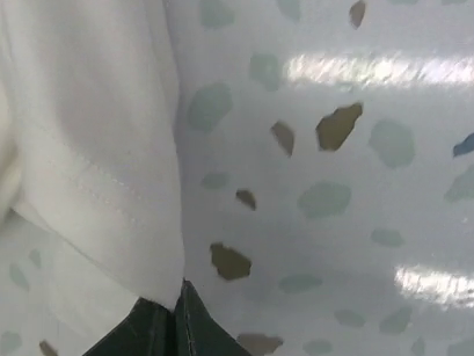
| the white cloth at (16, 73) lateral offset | Left: 1.7 in. |
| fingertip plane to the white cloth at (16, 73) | 1.4 in. |
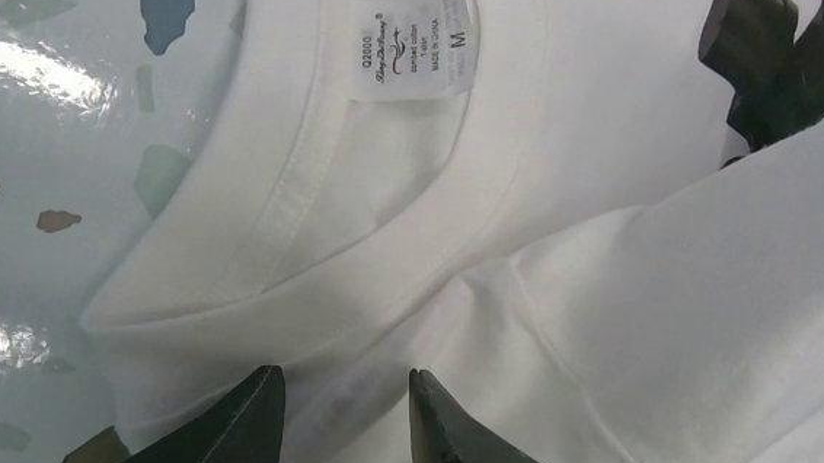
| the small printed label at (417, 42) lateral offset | Right: 0.8 in. |
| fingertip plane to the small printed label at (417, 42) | 2.7 in. |
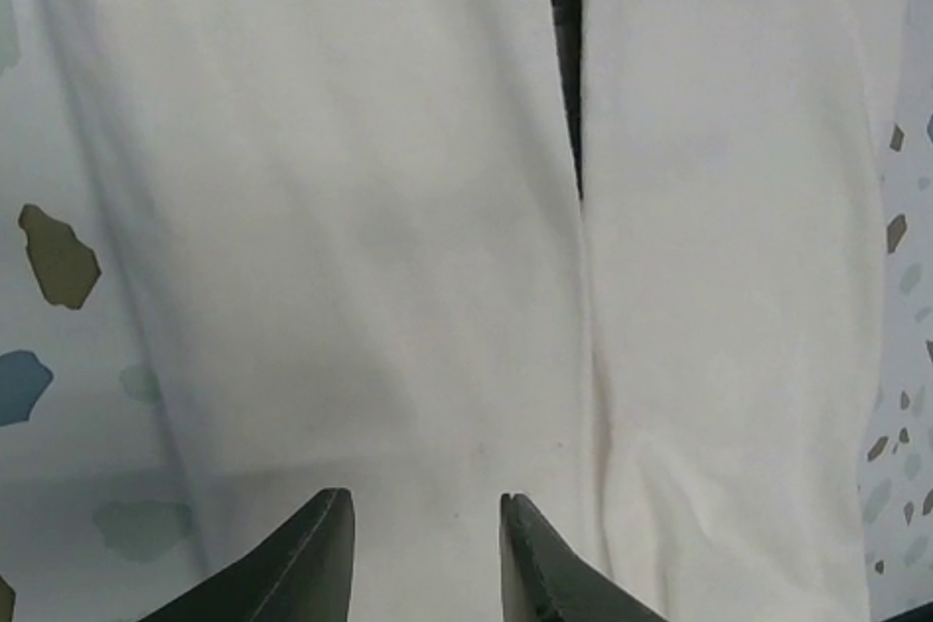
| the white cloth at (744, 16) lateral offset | Right: 3.4 in. |
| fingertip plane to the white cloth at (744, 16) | 5.2 in. |
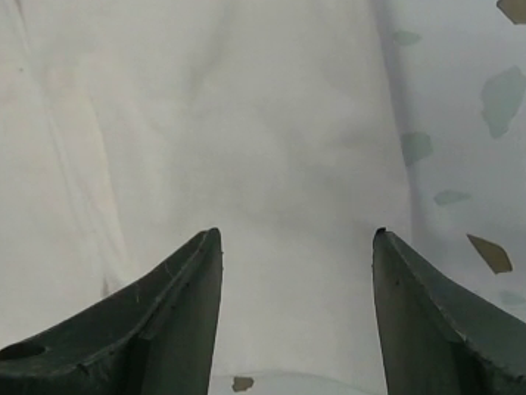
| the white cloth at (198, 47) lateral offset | Left: 1.4 in. |
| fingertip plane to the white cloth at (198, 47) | 3.2 in. |
